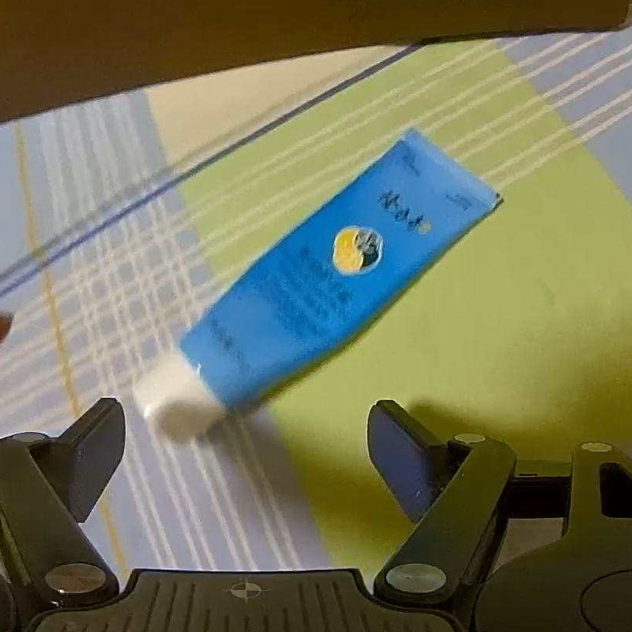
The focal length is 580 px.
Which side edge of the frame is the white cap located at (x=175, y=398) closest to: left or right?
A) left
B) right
A

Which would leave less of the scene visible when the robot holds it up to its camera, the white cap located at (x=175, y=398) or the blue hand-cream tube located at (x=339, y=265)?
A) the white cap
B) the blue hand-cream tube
B

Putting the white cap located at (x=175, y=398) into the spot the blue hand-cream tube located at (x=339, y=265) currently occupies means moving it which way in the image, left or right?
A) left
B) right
B

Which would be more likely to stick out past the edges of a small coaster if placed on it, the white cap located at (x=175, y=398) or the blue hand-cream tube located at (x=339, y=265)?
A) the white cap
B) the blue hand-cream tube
B

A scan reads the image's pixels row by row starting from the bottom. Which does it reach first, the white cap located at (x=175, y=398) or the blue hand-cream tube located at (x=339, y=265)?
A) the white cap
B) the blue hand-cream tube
A

